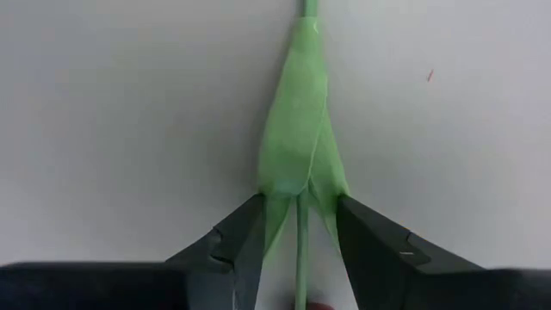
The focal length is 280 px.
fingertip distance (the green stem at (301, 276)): 3.3 centimeters
